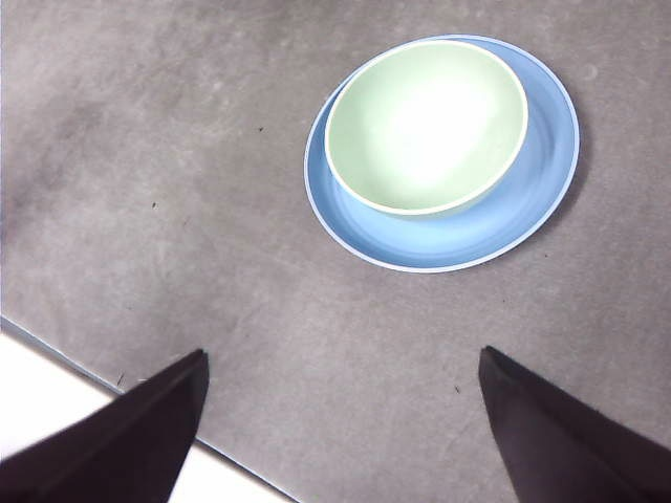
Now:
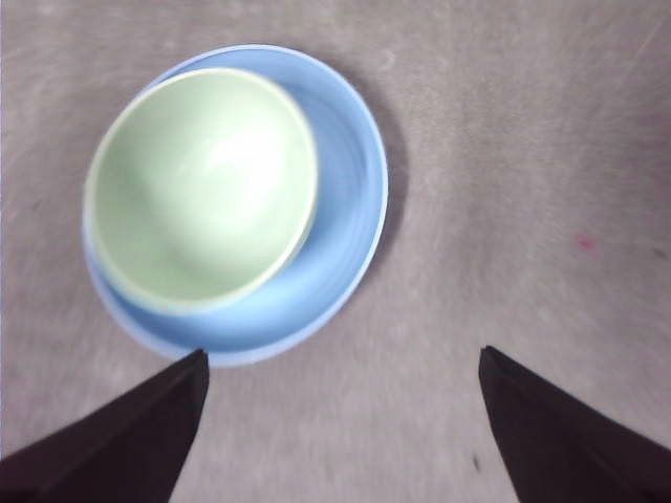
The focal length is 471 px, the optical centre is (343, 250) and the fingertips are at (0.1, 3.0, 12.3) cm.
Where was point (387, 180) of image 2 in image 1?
[575, 164]
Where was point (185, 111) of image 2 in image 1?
[408, 75]
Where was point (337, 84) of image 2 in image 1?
[545, 78]
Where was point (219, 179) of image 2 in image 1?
[417, 137]
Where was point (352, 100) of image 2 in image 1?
[557, 92]
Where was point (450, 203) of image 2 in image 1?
[624, 199]
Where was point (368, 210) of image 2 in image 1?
[547, 187]
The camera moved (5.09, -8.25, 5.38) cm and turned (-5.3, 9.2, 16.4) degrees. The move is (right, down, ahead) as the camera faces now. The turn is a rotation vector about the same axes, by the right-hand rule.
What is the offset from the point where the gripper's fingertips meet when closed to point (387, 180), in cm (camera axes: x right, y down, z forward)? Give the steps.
In image 1: (575, 164)
Lens distortion: small
With the camera's turn undone = (575, 164) rotated by (5.3, -9.2, -16.4) degrees = (455, 75)
Shift in y = 75 - 180 = -105 px
Pixels from centre = 75 - 250 = -175 px
Depth = (focal length * move down - pixels from centre * move ahead) / shift = (471 * (-8.25) - (-175) * 5.38) / (-105) = (-3885.75 - (-941.5)) / (-105) = -2944.25 / (-105) = 28.0 cm
Right of the camera = (x - centre x) * depth / focal length = (387 - 343) * 28.0 / 471 = 2.6 cm
Down from the camera = (y - centre y) * depth / focal length = (180 - 250) * 28.0 / 471 = -4.2 cm
Offset = (right, down, depth) - fingertips = (2.6, -4.2, 28.0) - (0.1, 3.0, 12.3) = (2.5, -7.2, 15.7) cm
Would closing now pinch that exact spot? no
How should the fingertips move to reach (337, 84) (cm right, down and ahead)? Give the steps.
In image 1: (545, 78)
Lens distortion: small
With the camera's turn undone = (545, 78) rotated by (5.3, -9.2, -16.4) degrees = (407, -4)
Shift in y = -4 - 84 = -88 px
Pixels from centre = -4 - 250 = -254 px
Depth = (focal length * move down - pixels from centre * move ahead) / shift = (471 * (-8.25) - (-254) * 5.38) / (-88) = (-3885.75 - (-1366.52)) / (-88) = -2519.23 / (-88) = 28.6 cm
Right of the camera = (x - centre x) * depth / focal length = (337 - 343) * 28.6 / 471 = -0.4 cm
Down from the camera = (y - centre y) * depth / focal length = (84 - 250) * 28.6 / 471 = -10.1 cm
Offset = (right, down, depth) - fingertips = (-0.4, -10.1, 28.6) - (0.1, 3.0, 12.3) = (-0.5, -13.1, 16.3) cm
Would closing now pinch that exact spot? no
